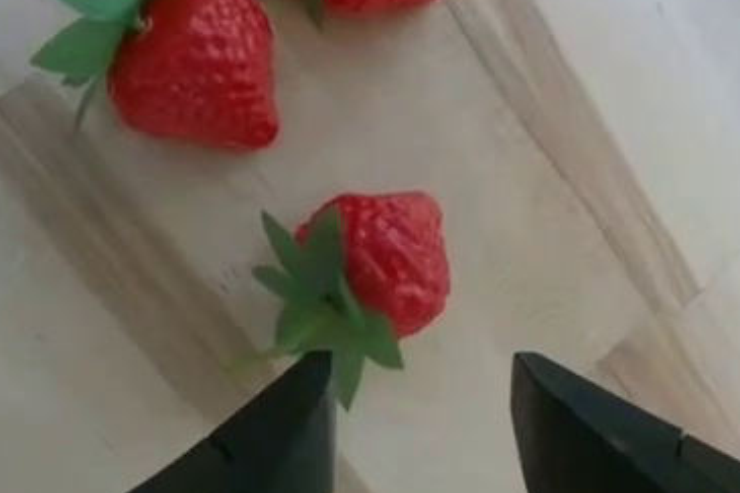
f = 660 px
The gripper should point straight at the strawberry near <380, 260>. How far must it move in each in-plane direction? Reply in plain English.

You'd go 10 millimeters to the left and 11 millimeters up.

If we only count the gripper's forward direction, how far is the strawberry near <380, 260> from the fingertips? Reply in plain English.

About 28 millimeters, forward only.

